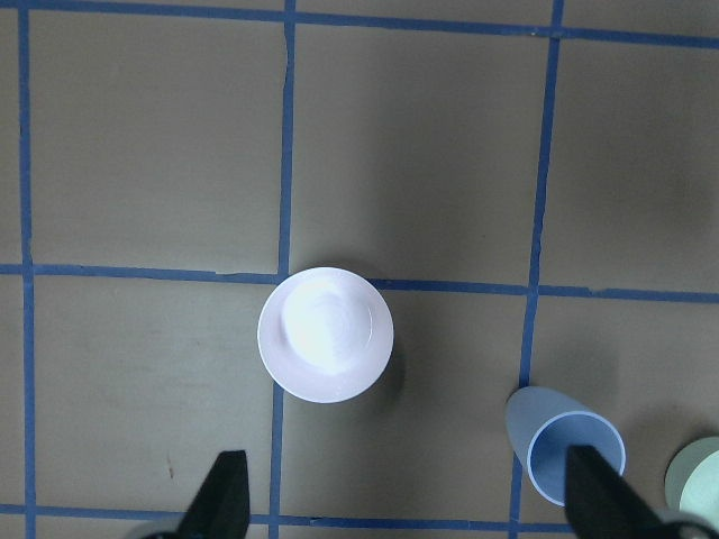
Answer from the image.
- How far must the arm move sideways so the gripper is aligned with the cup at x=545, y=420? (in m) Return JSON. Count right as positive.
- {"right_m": 0.133}
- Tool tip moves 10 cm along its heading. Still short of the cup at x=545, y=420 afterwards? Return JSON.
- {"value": true}
